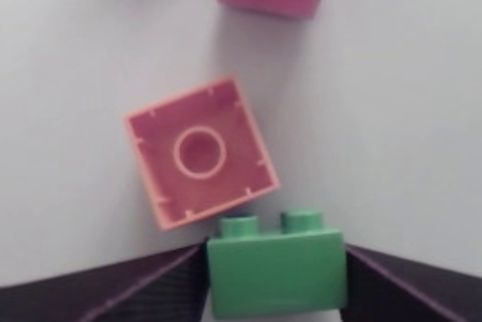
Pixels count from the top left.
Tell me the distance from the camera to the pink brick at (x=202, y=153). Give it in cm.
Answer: Maybe 10.5 centimetres.
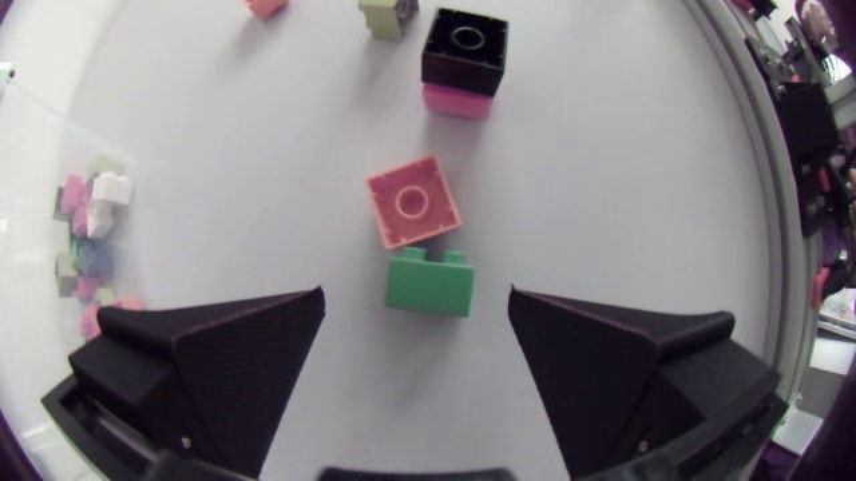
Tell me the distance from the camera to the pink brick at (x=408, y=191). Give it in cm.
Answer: Maybe 12.4 centimetres.
